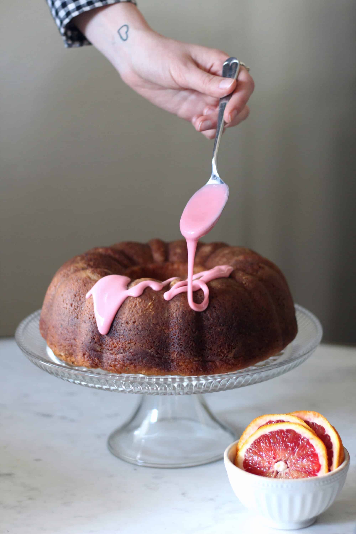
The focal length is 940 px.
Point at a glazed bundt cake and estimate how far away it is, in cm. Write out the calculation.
Position in the image: (172, 322)
Opposite edges: (41, 312), (293, 309)
Size in pixels = √((293 - 41)² + (312 - 309)²) = 252 px
Actual size ≈ 24.3 cm
Distance from the camera = focal length × actual size / size in pixels = 940 × 24.3 / 252 = 90.6 cm
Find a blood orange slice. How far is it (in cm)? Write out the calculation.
Position in the image: (283, 452)
Opposite edges: (237, 451), (326, 453)
Size in pixels = √((326 - 237)² + (453 - 451)²) = 89 px
Actual size ≈ 7.3 cm
Distance from the camera = focal length × actual size / size in pixels = 940 × 7.3 / 89 = 77.1 cm
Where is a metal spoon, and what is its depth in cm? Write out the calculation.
Position in the image: (222, 102)
Opposite edges: (213, 182), (231, 57)
Size in pixels = √((231 - 213)² + (182 - 57)²) = 126 px
Actual size ≈ 12.9 cm
Distance from the camera = focal length × actual size / size in pixels = 940 × 12.9 / 126 = 96.2 cm
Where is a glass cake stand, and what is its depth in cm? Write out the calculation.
Position in the image: (171, 399)
Opposite edges: (30, 360), (316, 347)
Size in pixels = √((316 - 30)² + (360 - 347)²) = 286 px
Actual size ≈ 28.7 cm
Distance from the camera = focal length × actual size / size in pixels = 940 × 28.7 / 286 = 94.3 cm
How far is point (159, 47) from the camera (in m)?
1.02
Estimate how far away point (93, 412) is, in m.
1.03
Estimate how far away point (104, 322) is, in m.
0.88
